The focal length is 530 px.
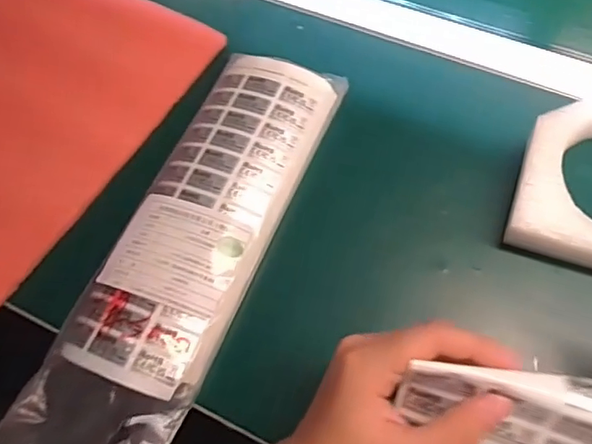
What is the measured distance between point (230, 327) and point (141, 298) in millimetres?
66

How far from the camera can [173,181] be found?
0.430 m

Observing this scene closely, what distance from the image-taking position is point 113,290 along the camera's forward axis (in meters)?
0.396

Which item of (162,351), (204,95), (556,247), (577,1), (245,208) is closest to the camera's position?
(556,247)

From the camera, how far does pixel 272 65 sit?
463 millimetres

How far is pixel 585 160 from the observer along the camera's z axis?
0.389 meters

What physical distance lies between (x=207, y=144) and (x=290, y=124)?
0.068 meters

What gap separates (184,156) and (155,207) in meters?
0.049

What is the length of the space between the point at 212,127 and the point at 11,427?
0.817 feet

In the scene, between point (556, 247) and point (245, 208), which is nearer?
point (556, 247)

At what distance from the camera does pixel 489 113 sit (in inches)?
18.38

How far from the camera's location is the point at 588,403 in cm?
22.8

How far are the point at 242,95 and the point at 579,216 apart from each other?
0.281 m

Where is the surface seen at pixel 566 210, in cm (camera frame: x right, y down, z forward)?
(19.0, -0.8, 35.0)

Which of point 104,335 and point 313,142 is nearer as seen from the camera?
point 104,335

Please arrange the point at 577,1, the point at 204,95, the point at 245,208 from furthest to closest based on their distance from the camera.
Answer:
the point at 577,1
the point at 204,95
the point at 245,208

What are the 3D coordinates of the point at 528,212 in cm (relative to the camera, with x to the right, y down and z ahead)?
(16.2, -0.6, 35.1)

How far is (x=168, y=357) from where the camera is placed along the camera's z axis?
14.85 inches

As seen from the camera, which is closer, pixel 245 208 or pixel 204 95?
pixel 245 208

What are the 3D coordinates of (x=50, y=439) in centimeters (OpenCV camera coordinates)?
(-16.3, 14.6, 39.5)

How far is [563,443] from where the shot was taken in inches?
9.50

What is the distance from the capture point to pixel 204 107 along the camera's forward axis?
1.504ft

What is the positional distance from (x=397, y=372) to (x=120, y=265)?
23.5 centimetres
